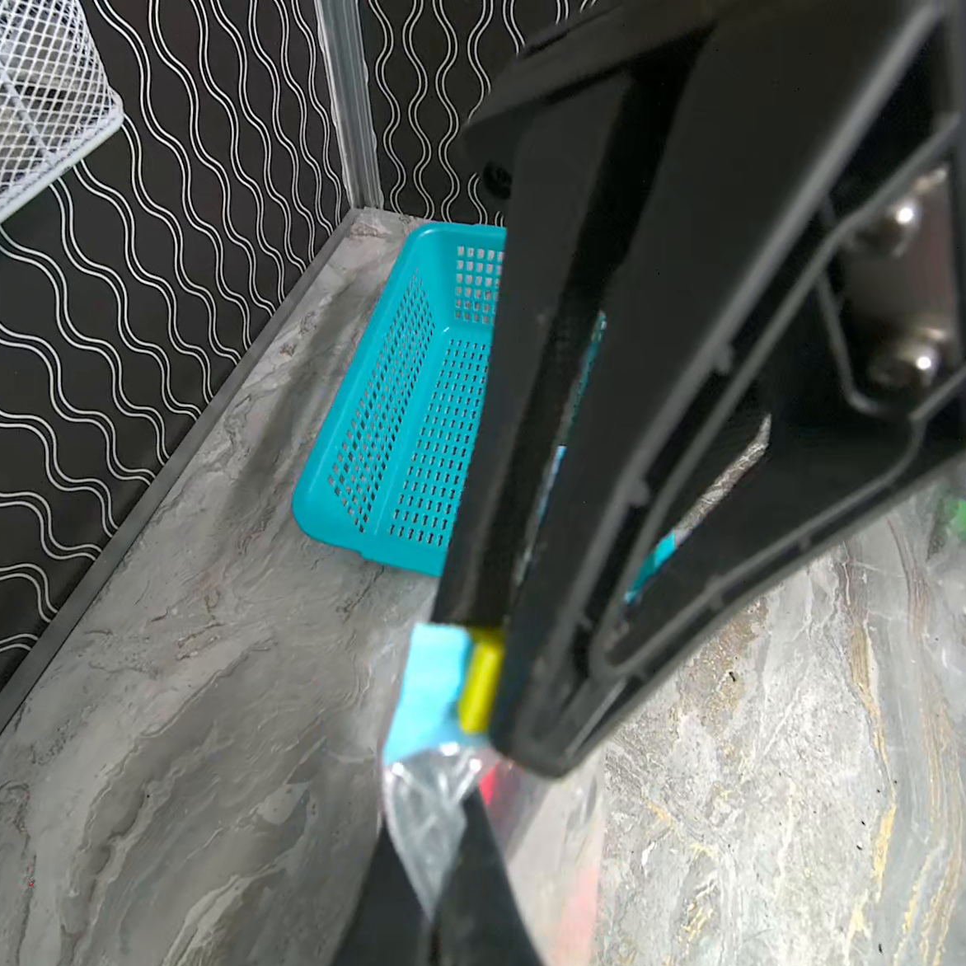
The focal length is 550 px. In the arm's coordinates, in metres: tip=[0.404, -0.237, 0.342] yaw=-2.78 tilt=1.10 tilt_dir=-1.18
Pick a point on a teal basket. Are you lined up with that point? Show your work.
Teal basket: pixel (376, 499)
Where the gripper would land if lowered straight down: (471, 868)
Gap right in the image ≈ -0.073 m
Gap up in the image ≈ 0.256 m
Image right, in the arm's axes = (cos(yaw), sin(yaw)) = (cos(-2.78), sin(-2.78)) = (-0.935, -0.354)
Image up, in the arm's axes = (-sin(yaw), cos(yaw)) = (0.354, -0.935)
Move = gap right × image right + gap up × image up = -0.073 × (-0.935, -0.354) + 0.256 × (0.354, -0.935) = (0.159, -0.214) m
Goal = tip + move = (0.404, -0.237) + (0.159, -0.214) = (0.563, -0.451) m
Length of the move = √(0.159² + (-0.214)²) = 0.267 m
Lined up (within 0.02 m)? 0.267 ≥ 0.02, so no
